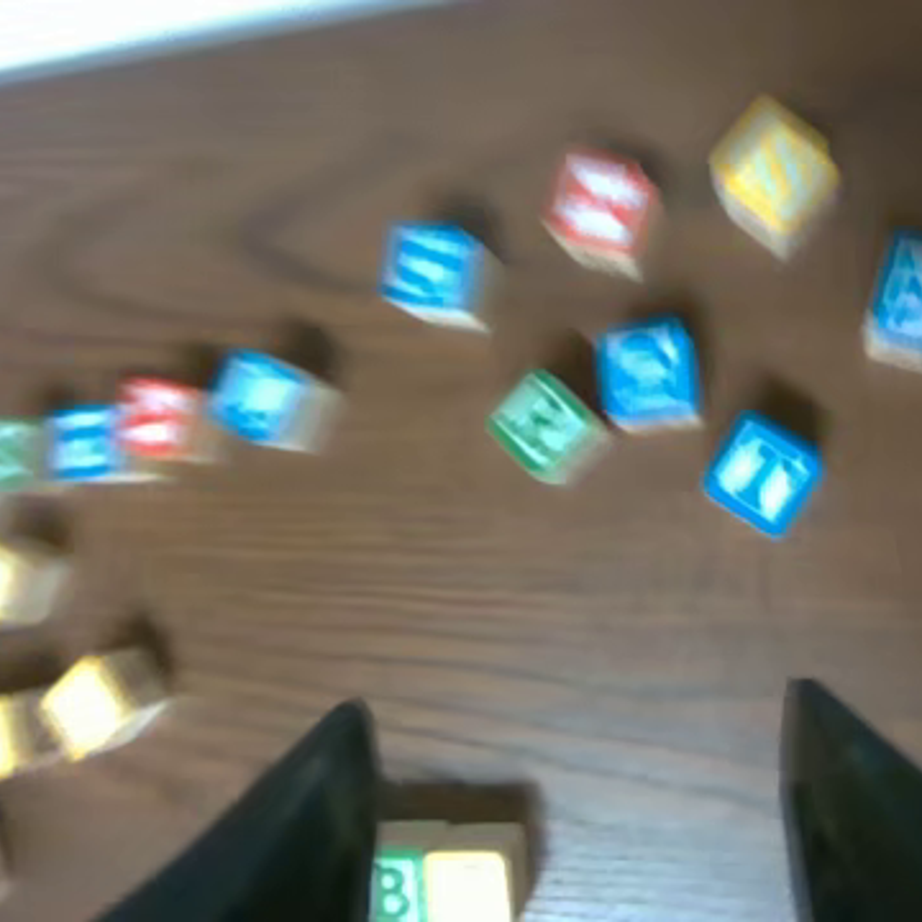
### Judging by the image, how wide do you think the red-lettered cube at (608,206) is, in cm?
3.9 centimeters wide.

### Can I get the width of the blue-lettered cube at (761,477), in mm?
That'd be about 32 millimeters.

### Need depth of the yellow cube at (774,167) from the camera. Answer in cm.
Its depth is about 29.1 centimeters.

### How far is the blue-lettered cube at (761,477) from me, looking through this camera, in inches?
11.1 inches, roughly.

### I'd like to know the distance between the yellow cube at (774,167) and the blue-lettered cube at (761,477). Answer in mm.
approx 109 millimeters

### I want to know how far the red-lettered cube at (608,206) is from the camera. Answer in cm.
It's 30.4 centimeters away.

